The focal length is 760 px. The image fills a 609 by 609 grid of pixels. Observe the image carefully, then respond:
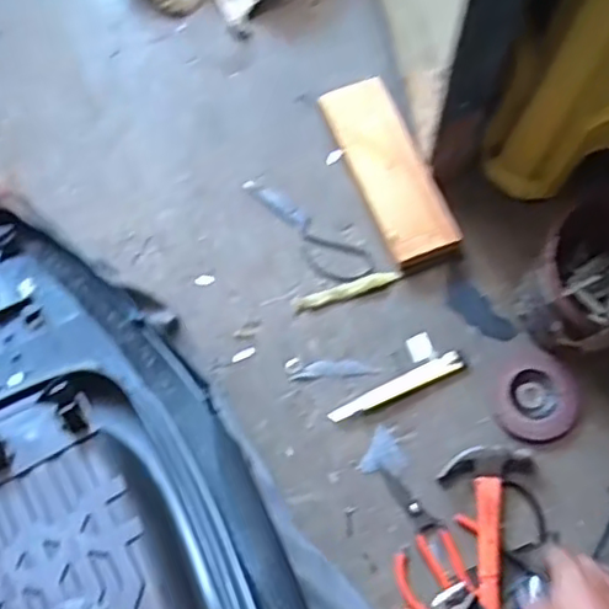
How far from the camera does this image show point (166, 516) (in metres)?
0.452

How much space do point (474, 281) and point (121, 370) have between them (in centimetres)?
46.3

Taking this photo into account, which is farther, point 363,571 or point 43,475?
point 363,571

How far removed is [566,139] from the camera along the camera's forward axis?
32.28 inches

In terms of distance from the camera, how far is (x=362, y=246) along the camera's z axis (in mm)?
897

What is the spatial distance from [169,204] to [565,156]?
463mm

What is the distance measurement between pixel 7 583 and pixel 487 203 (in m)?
0.646

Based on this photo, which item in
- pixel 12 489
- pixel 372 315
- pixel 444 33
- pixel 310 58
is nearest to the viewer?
pixel 12 489

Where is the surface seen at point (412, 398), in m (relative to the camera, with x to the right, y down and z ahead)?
(0.121, 0.104, 0.848)

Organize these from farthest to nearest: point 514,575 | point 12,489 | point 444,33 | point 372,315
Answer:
point 372,315 → point 514,575 → point 444,33 → point 12,489

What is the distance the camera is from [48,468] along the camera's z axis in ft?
1.634

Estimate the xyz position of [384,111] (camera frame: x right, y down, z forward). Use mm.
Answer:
(98, -236, 924)

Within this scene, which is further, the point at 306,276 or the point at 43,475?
the point at 306,276

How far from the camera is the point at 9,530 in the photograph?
1.562 ft

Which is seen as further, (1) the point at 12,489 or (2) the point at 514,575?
(2) the point at 514,575

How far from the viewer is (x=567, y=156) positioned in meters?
0.837

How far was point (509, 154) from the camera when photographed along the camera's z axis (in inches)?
34.66

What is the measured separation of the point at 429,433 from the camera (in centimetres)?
83.1

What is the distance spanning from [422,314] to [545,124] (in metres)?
0.246

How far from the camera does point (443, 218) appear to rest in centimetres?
87.3

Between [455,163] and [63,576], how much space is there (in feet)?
1.965

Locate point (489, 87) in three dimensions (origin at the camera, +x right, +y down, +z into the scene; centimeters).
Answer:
(18.1, -21.2, 74.4)

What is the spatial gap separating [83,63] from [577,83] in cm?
60.5
